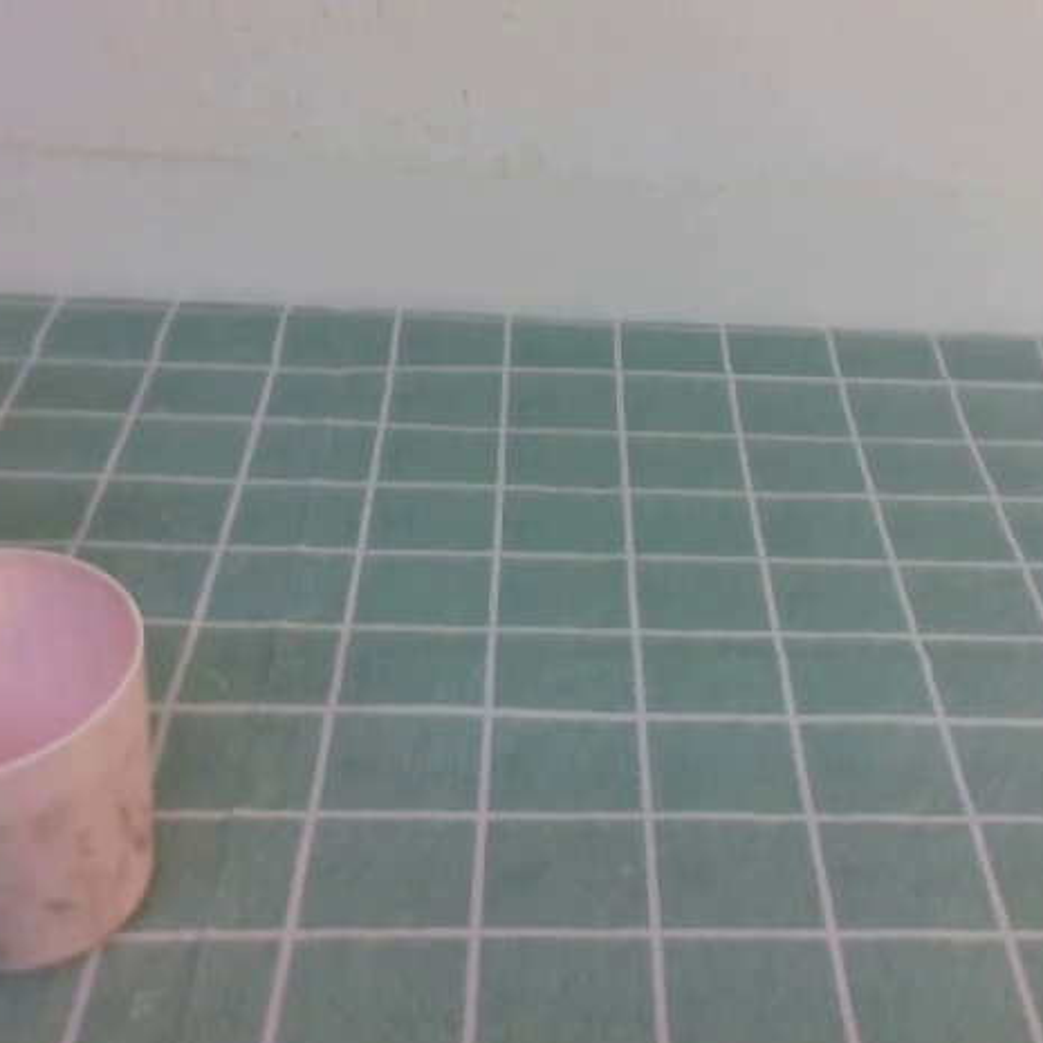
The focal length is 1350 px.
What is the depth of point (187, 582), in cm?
42.1
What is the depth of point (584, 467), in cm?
48.3
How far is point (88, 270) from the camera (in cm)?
53.8
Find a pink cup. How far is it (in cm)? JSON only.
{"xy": [25, 761], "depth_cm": 26.8}
